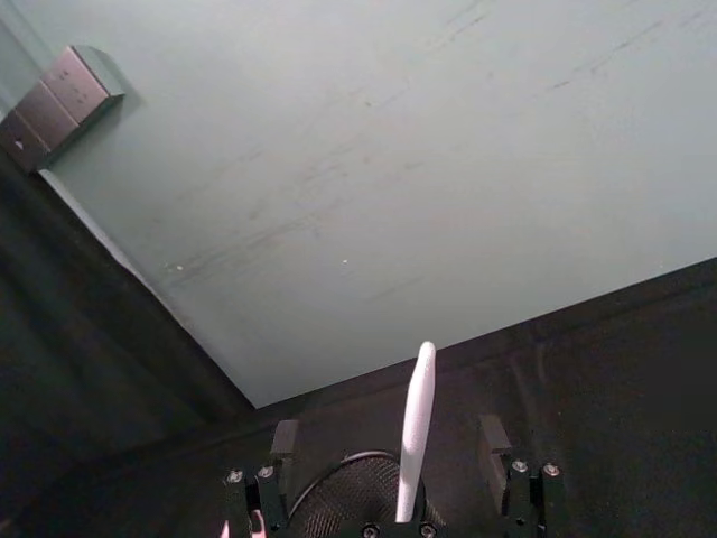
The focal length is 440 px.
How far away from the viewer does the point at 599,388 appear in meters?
0.33

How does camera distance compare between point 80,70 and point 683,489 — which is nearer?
point 683,489

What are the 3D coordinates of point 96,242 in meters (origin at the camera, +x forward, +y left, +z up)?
(0.881, 0.525, 0.055)

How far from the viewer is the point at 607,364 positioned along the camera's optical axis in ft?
1.13

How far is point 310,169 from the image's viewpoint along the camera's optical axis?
0.74 m

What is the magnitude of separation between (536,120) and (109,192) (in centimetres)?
77.4

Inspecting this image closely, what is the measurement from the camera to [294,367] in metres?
0.97

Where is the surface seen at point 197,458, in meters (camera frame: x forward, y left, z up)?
(0.573, 0.209, -0.247)

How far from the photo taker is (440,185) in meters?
0.71

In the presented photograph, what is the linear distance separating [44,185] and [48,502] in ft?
1.87

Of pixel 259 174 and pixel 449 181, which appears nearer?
pixel 449 181

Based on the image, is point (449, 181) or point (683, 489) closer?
point (683, 489)

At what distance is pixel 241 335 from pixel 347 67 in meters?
0.59

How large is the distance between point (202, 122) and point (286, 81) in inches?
6.68

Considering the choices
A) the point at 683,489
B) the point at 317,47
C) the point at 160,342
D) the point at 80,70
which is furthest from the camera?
the point at 160,342

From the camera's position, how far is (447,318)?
32.55 inches

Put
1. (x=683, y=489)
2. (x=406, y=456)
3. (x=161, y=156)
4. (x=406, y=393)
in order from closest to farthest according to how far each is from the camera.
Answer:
(x=406, y=456) < (x=683, y=489) < (x=406, y=393) < (x=161, y=156)

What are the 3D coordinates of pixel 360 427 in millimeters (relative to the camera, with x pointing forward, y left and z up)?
(445, -2, -159)

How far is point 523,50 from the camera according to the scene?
597mm

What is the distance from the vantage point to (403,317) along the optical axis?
0.85 metres

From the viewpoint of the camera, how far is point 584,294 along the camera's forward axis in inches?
29.45

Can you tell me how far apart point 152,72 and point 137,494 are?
0.64 m

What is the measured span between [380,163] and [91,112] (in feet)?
1.61
